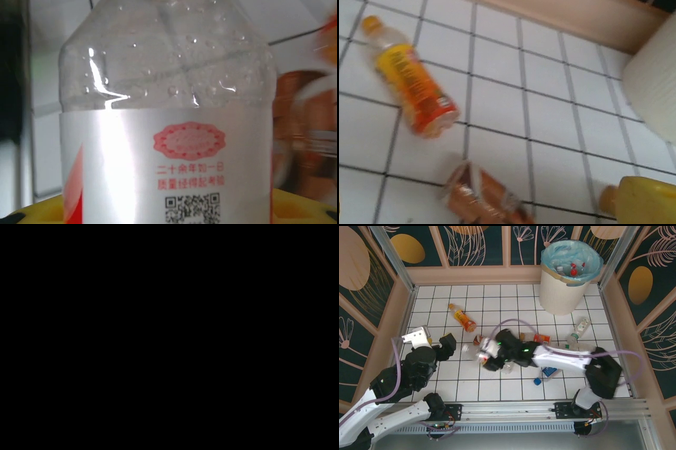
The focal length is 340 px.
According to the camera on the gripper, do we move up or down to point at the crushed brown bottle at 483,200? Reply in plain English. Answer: It has to go down to point at the crushed brown bottle at 483,200.
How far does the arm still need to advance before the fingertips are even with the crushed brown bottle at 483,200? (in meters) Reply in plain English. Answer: About 0.199 metres, forward only.
